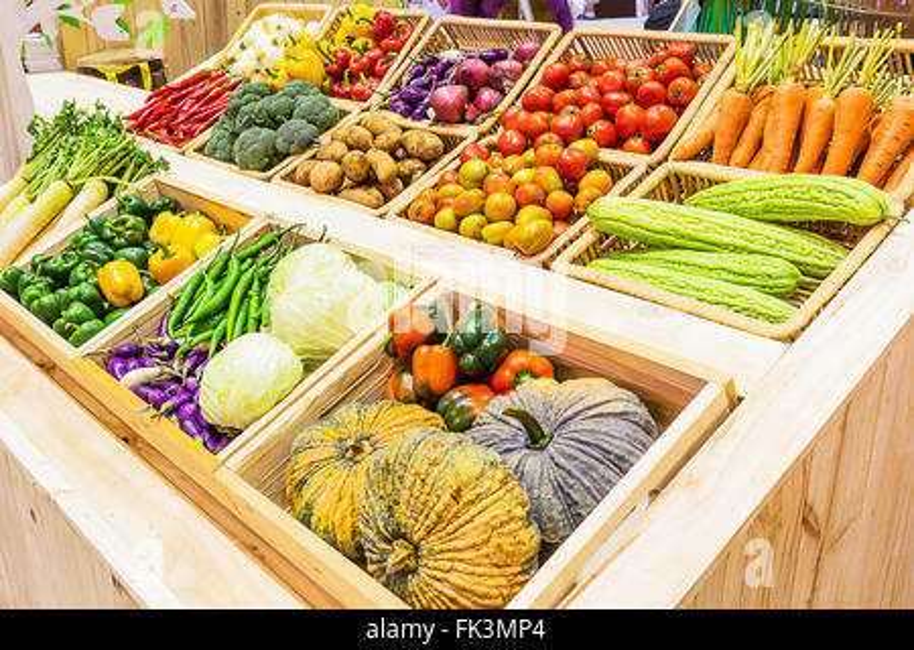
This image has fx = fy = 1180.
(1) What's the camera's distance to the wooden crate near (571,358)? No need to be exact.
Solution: roughly 1.4 meters
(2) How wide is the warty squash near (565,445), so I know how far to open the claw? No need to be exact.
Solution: roughly 0.2 meters
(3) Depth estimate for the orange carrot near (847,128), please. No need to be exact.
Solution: roughly 1.7 meters
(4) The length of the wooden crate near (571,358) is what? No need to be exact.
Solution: roughly 0.6 meters
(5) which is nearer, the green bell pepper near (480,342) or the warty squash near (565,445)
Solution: the warty squash
